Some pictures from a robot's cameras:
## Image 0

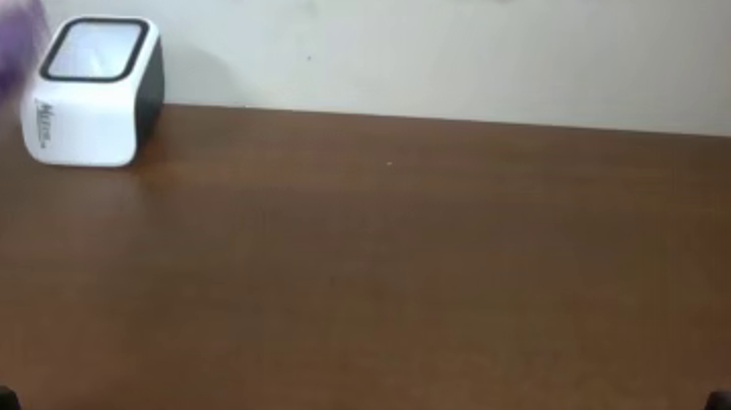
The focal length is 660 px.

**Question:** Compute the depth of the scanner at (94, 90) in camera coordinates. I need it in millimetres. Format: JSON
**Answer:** {"answer_mm": 497}

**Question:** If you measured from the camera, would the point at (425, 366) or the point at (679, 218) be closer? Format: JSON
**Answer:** {"answer": "point at (425, 366)"}

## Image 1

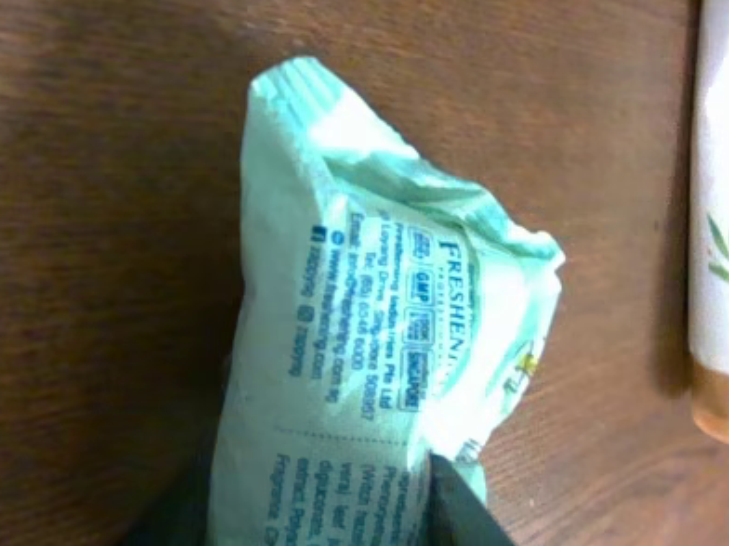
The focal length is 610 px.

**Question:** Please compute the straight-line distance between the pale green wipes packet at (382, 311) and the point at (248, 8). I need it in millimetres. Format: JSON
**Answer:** {"answer_mm": 55}

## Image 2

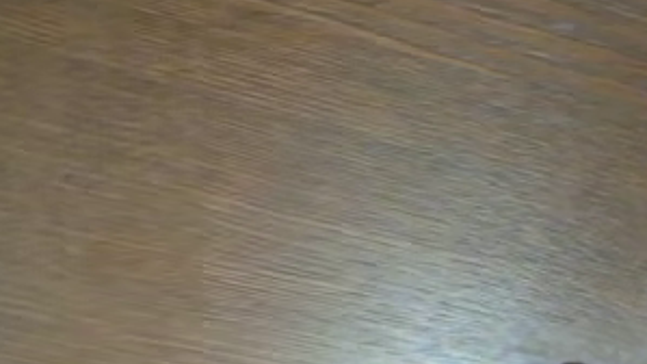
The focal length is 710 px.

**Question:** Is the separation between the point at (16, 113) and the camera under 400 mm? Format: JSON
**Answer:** {"answer": true}

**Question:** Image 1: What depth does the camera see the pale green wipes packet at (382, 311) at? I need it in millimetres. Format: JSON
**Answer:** {"answer_mm": 76}

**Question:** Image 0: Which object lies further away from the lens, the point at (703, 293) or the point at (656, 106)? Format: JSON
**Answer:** {"answer": "point at (656, 106)"}

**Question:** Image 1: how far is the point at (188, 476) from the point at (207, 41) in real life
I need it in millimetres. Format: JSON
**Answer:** {"answer_mm": 65}

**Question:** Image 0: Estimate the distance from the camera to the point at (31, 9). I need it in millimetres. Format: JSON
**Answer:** {"answer_mm": 297}

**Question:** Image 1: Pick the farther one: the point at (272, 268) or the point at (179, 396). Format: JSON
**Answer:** {"answer": "point at (179, 396)"}

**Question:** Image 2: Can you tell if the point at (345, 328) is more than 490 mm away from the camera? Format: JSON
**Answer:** {"answer": false}

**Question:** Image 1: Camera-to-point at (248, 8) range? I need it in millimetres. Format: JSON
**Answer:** {"answer_mm": 96}

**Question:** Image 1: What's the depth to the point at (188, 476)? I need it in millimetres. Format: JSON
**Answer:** {"answer_mm": 81}

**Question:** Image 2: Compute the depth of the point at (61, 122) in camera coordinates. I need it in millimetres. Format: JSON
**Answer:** {"answer_mm": 180}

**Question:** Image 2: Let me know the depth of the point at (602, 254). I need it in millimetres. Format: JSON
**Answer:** {"answer_mm": 219}

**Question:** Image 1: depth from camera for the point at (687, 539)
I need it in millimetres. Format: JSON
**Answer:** {"answer_mm": 288}

